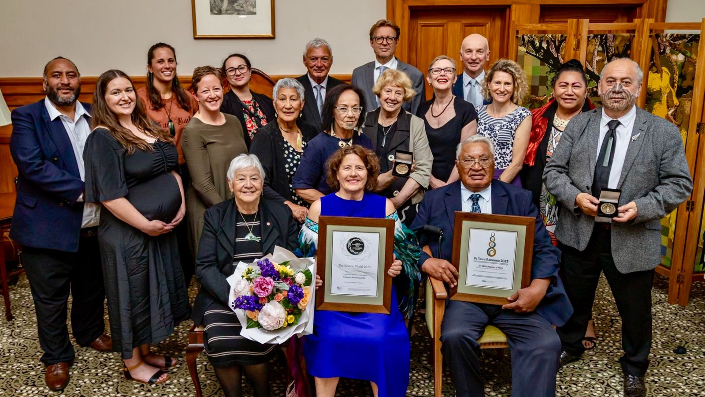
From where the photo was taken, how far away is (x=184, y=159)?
3.54 m

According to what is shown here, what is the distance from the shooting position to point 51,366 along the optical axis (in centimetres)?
310

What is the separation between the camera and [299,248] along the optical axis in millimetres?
2920

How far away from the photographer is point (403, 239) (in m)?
2.91

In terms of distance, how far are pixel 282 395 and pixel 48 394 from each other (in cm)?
133

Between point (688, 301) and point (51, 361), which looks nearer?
point (51, 361)

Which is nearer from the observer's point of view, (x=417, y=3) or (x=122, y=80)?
(x=122, y=80)

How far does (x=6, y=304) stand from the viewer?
3906 mm

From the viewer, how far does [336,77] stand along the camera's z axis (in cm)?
594

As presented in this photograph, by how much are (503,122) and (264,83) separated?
9.81 ft

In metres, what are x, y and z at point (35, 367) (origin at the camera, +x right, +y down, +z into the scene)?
(-1.95, 1.04, 3.25)

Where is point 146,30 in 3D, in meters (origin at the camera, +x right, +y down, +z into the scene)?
(-2.22, -1.81, 5.70)

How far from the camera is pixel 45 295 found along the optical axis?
3.05m

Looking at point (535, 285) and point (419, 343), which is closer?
point (535, 285)

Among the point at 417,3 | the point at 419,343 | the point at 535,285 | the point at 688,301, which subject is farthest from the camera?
the point at 417,3

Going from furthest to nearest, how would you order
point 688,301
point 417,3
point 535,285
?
point 417,3 > point 688,301 > point 535,285

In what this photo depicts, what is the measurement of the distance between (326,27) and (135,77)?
2.15 m

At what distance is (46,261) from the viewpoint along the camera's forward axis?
3.02 meters

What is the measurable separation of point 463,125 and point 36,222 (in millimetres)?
2638

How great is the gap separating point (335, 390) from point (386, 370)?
0.32 meters

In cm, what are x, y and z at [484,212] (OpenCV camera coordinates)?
(73, 8, 293)

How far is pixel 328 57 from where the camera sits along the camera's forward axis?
13.6 feet

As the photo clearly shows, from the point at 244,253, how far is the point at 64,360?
1336mm
